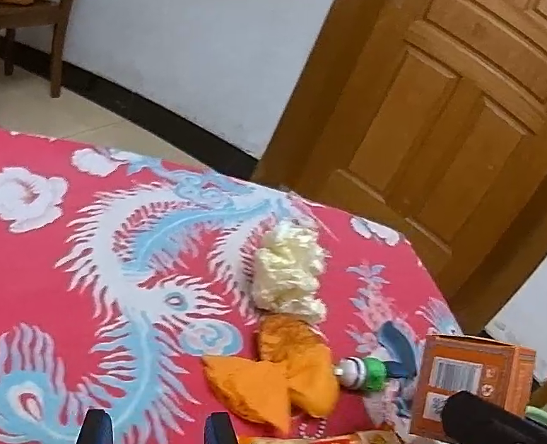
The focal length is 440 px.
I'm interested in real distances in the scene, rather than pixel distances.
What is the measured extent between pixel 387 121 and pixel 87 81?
1214mm

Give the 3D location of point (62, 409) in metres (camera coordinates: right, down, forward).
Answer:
(-0.089, 0.080, 0.158)

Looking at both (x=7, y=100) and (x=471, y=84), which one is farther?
(x=7, y=100)

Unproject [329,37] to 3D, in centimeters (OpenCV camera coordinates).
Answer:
(20.4, -58.8, 130.4)

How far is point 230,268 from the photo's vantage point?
0.294 metres

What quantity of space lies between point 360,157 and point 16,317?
154.0cm

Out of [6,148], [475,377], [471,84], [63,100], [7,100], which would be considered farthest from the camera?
[63,100]

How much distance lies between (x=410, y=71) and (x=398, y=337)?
4.478ft

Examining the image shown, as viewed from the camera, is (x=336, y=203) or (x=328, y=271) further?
(x=336, y=203)

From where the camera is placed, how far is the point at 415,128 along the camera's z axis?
59.49 inches

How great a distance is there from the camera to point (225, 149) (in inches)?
62.89

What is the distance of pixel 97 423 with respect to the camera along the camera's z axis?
92 millimetres

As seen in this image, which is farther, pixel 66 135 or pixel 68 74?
pixel 68 74

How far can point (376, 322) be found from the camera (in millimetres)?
325

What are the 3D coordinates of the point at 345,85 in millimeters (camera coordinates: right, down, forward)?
(281, -503, 1554)

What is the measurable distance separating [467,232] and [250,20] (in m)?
1.056

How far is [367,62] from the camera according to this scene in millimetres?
1494

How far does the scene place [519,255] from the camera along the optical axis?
1.282m

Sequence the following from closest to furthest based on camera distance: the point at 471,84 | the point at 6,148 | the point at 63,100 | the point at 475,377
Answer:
the point at 475,377 < the point at 6,148 < the point at 471,84 < the point at 63,100

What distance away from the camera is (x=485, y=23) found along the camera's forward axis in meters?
1.276

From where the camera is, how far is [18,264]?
21.1cm

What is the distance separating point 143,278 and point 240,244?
3.64 inches

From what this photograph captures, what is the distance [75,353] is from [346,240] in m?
0.280
